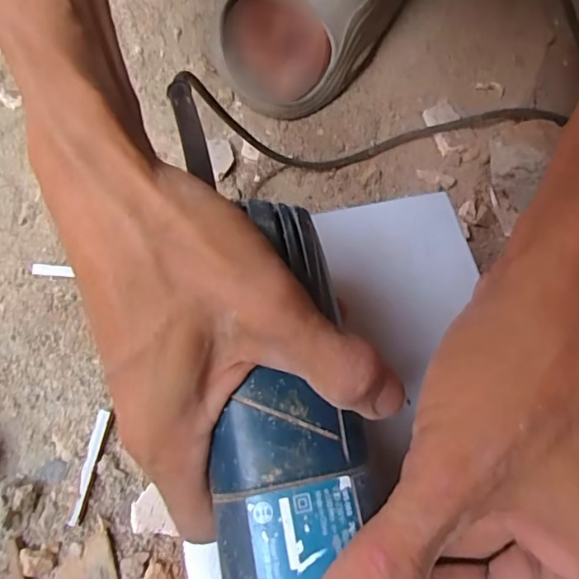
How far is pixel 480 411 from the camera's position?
0.14 meters

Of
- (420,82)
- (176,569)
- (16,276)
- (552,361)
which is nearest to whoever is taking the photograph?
(552,361)

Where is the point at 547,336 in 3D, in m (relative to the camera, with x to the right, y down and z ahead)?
(0.072, 0.013, 0.139)

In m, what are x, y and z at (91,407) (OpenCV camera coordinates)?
(-0.133, 0.080, 0.334)

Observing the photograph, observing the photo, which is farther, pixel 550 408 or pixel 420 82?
pixel 420 82

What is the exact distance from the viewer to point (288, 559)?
0.16 metres

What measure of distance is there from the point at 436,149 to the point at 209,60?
7.94 inches

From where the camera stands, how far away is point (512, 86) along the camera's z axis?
1.367 ft

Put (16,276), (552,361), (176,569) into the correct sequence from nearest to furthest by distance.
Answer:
(552,361)
(176,569)
(16,276)

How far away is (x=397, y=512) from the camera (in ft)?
0.48

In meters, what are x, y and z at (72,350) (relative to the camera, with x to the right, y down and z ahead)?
(-0.152, 0.043, 0.349)

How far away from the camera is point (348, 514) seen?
6.41 inches

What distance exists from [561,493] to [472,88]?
0.37 m

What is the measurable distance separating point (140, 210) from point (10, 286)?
255 mm

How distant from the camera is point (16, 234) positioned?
0.37 metres

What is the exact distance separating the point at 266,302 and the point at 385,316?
12.0 cm

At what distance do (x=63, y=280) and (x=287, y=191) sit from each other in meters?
0.18

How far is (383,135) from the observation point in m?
0.41

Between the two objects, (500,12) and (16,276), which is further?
(500,12)

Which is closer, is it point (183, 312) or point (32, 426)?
point (183, 312)

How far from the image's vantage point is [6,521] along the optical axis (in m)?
0.29

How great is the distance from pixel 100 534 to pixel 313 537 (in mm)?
203

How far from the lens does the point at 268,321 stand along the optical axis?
0.15 m
